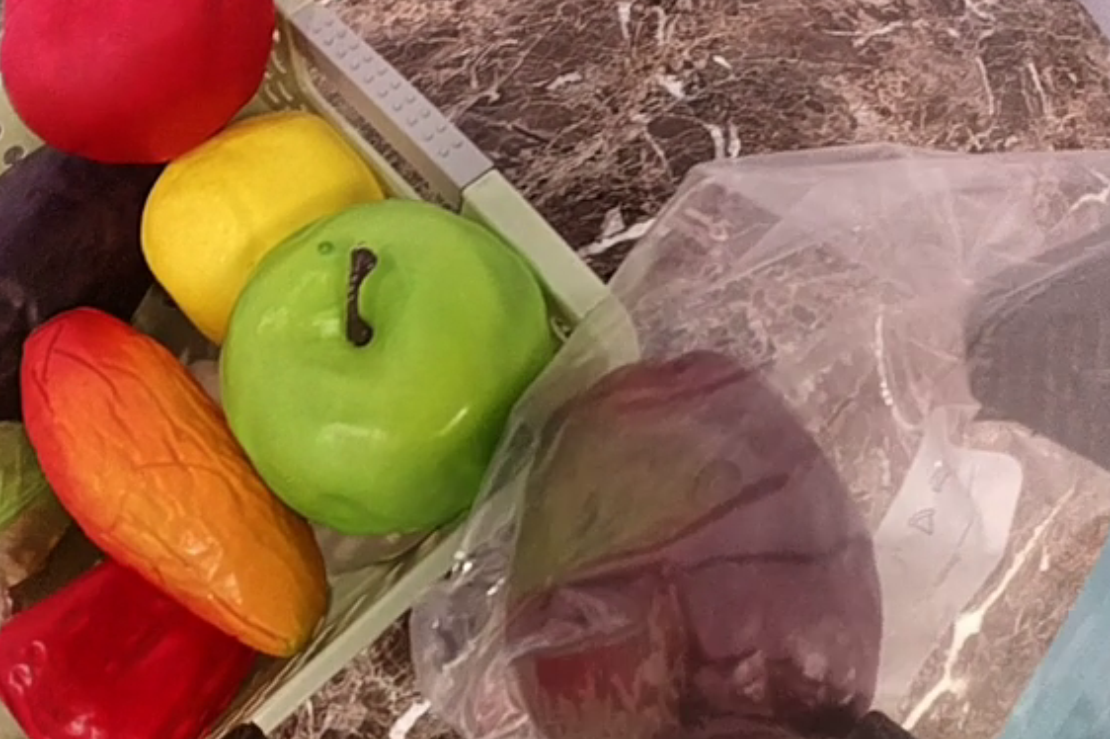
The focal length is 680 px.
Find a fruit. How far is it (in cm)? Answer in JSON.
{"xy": [368, 404], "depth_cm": 12.9}
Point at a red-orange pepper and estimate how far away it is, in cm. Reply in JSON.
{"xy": [109, 672], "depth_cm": 14.9}
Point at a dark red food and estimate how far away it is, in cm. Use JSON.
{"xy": [696, 623], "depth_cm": 7.9}
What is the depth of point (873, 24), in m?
0.290
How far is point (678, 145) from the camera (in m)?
0.261
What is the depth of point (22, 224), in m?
0.154
